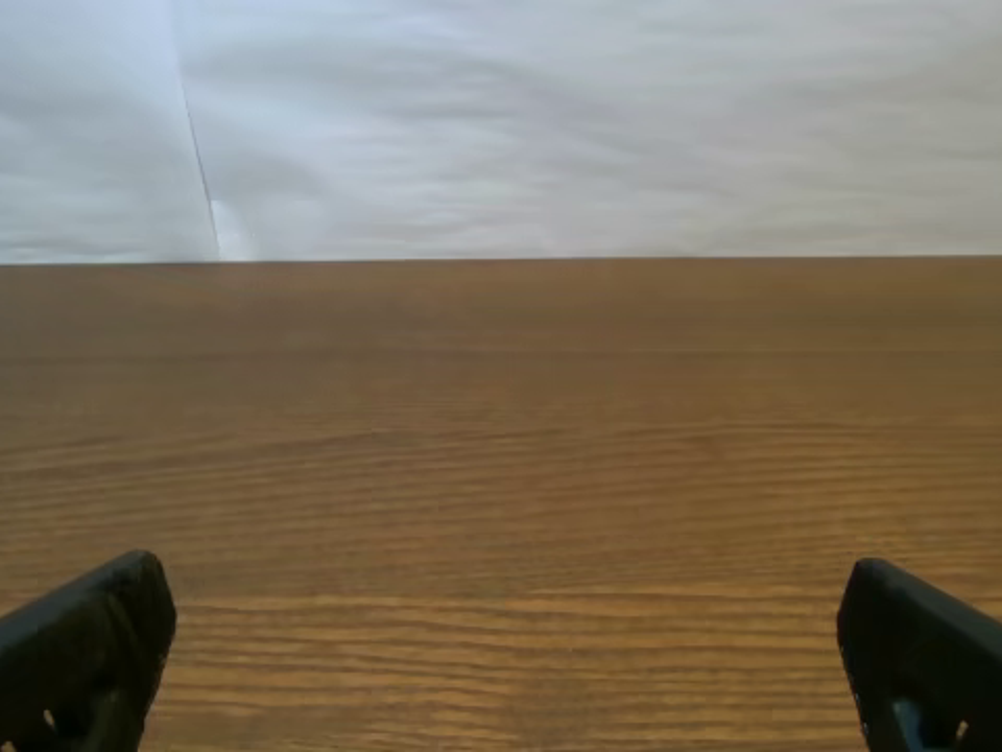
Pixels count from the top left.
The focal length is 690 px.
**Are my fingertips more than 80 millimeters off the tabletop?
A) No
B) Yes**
B)

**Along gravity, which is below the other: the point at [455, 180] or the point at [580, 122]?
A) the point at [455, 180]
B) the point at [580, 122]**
A)

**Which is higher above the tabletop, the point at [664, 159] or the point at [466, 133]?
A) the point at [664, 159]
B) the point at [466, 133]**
B)

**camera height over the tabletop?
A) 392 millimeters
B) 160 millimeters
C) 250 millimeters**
C)

